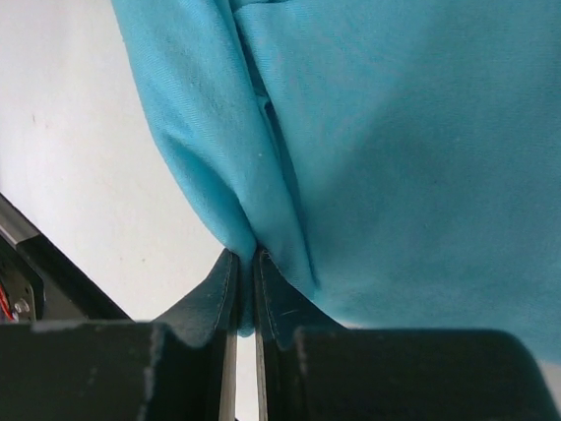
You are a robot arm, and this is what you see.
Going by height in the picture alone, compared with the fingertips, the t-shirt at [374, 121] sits higher.
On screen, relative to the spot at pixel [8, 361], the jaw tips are higher.
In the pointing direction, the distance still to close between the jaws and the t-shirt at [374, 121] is 1.7 centimetres.
